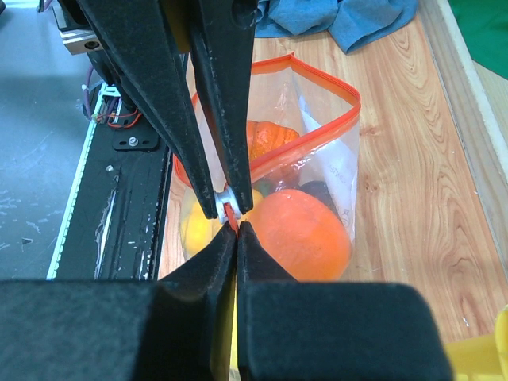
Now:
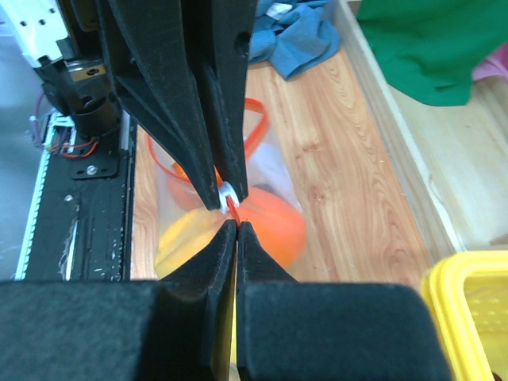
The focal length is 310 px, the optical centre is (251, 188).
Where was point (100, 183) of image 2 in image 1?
[140, 155]
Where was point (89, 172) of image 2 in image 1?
[130, 143]
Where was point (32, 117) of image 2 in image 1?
[84, 86]
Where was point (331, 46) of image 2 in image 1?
[404, 13]
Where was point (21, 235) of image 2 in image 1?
[64, 201]
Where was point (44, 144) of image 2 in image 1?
[92, 113]
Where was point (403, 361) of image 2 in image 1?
on the gripper
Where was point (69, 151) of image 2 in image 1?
[114, 121]
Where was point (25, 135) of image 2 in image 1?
[77, 103]
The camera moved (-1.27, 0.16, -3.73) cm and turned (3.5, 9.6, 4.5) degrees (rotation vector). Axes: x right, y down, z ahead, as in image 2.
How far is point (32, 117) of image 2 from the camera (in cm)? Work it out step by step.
Match in image 1: (84, 86)
Lens distortion: small
With the camera's turn undone = (84, 86) rotated by (-3.5, -9.6, -4.5) degrees = (6, 113)
Shift in x = 6 - 32 = -26 px
Pixels from centre = 6 - 251 = -245 px
Depth = (focal length · move right - pixels from centre · move ahead) / shift = (310 · (-1.27) - (-245) · (-3.73)) / (-26) = (-393.7 - 913.85) / (-26) = -1307.55 / (-26) = 50.3 cm
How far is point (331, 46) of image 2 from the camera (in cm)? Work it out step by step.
Match in image 1: (404, 13)
Lens distortion: small
With the camera's turn undone = (404, 13) rotated by (-3.5, -9.6, -4.5) degrees = (328, 38)
Shift in y = 38 - 46 = -8 px, too small to triangulate
Estimated depth ≈ 61.8 cm
